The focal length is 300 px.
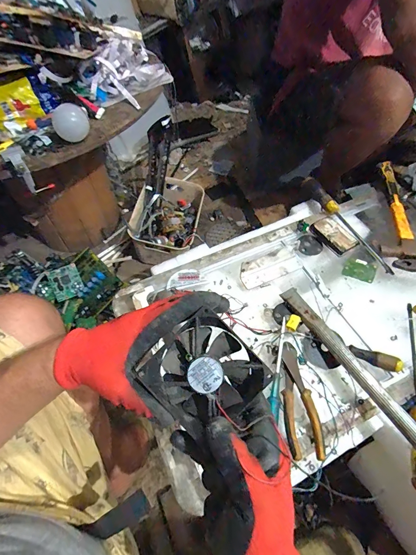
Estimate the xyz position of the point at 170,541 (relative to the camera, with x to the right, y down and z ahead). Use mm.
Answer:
(-76, 526, 604)

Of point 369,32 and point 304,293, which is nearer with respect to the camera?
point 304,293

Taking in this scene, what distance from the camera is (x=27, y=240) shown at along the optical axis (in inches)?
42.25

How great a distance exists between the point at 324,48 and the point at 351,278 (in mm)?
663

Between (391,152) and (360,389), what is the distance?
118.0 cm

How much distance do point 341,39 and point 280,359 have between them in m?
0.85

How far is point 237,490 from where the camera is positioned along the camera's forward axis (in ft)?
0.76

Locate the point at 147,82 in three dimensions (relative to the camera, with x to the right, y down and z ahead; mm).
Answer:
(-144, -468, 725)

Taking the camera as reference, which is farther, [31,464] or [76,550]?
[31,464]

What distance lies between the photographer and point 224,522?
9.74 inches

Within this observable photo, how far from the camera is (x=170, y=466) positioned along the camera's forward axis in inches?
17.28

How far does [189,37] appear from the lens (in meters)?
1.58

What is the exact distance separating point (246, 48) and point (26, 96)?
63.80 inches

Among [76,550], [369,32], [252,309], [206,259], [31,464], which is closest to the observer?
[76,550]

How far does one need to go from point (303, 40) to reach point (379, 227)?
576 millimetres

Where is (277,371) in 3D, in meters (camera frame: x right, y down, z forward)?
(0.114, 0.153, 0.494)

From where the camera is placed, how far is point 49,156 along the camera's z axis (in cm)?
57.5

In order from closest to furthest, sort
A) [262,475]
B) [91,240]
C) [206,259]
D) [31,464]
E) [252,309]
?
[262,475] < [31,464] < [252,309] < [206,259] < [91,240]

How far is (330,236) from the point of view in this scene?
2.138 ft

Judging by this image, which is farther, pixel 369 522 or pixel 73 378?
pixel 369 522

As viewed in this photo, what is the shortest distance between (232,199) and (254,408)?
999 millimetres

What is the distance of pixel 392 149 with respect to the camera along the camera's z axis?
126.9 cm

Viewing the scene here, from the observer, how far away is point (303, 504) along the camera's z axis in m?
0.64
